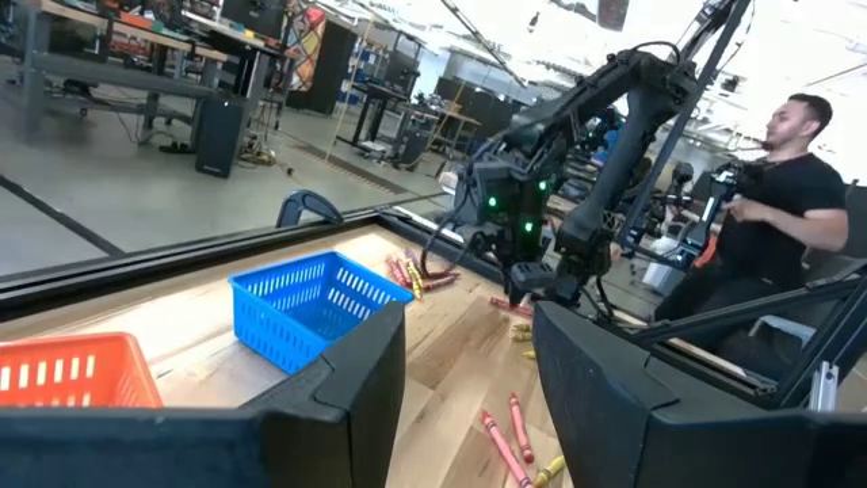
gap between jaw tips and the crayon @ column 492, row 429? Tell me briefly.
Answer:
It measures 32.0 centimetres.
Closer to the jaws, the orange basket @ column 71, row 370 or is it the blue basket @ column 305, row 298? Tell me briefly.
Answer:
The orange basket sits closer.
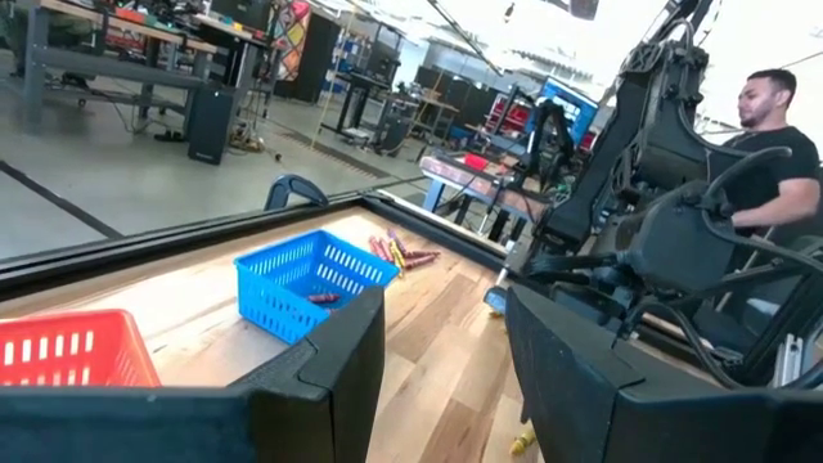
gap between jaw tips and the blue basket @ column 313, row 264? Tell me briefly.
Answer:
It measures 40.7 centimetres.
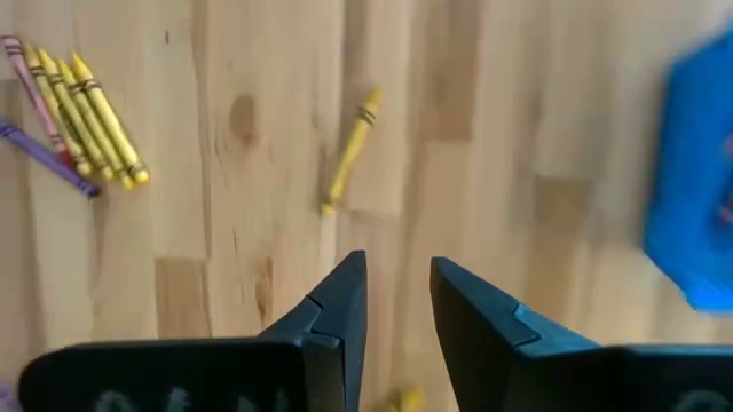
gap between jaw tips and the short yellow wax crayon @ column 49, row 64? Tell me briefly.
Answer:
It measures 28.6 centimetres.
